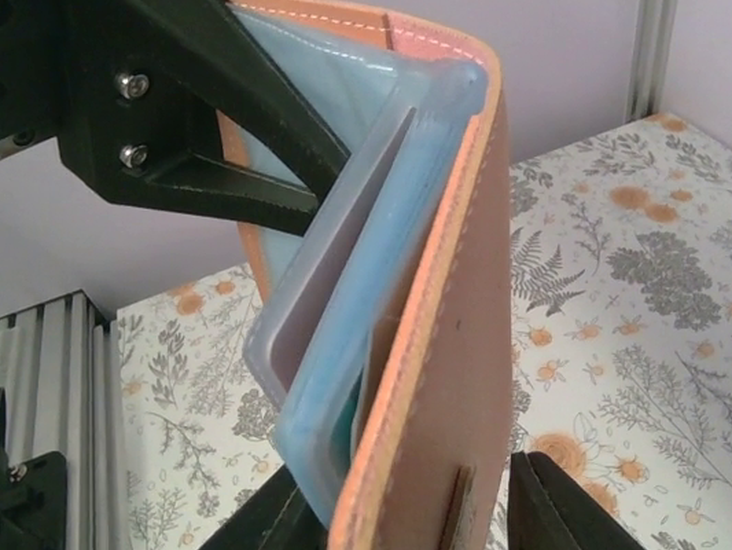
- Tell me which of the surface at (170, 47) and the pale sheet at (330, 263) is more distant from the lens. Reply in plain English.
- Depth comparison of the surface at (170, 47) and the pale sheet at (330, 263): the farther is the surface at (170, 47).
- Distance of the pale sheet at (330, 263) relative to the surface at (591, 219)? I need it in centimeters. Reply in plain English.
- Between the surface at (591, 219) and the pale sheet at (330, 263), the distance is 58.9 centimeters.
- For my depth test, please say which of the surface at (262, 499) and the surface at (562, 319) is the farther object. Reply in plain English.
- Given the surface at (262, 499) and the surface at (562, 319), the farther one from the lens is the surface at (562, 319).
